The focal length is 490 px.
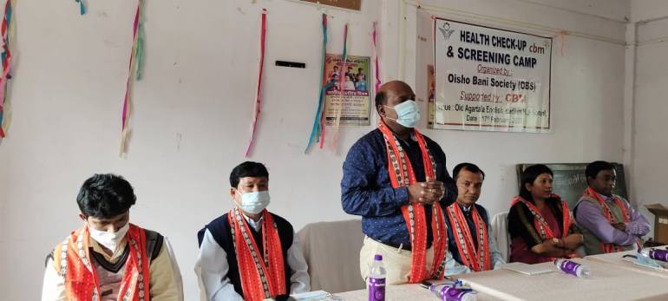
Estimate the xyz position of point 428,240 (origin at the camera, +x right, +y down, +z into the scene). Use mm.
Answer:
(402, 385, 2113)

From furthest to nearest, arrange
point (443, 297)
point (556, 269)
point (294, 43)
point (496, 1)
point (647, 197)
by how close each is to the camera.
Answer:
point (647, 197) → point (496, 1) → point (294, 43) → point (556, 269) → point (443, 297)

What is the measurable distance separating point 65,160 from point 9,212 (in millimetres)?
366

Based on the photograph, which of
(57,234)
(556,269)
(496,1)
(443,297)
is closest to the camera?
(443,297)

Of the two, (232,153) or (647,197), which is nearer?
(232,153)

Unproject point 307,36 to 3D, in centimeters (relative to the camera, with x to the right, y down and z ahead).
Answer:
(-18, -77, 334)

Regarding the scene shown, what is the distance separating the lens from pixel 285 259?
2381 mm

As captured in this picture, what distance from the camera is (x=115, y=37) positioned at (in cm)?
277

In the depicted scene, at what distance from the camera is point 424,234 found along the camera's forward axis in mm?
2066

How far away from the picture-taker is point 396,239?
208cm

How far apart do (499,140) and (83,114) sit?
3.24 metres

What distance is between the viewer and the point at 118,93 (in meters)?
2.78

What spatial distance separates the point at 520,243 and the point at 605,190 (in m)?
0.93

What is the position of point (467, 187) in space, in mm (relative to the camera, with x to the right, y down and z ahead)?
(793, 222, 2945)

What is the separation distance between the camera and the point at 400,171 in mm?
2102

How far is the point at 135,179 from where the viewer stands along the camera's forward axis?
2.83 m

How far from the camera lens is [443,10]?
391 cm

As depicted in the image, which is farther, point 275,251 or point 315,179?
point 315,179

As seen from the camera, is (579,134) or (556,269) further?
(579,134)

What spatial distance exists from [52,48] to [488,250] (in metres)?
2.70

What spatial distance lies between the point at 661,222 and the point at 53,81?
4.92m

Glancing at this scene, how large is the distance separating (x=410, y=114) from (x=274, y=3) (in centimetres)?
152

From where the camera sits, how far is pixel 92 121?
8.93 feet
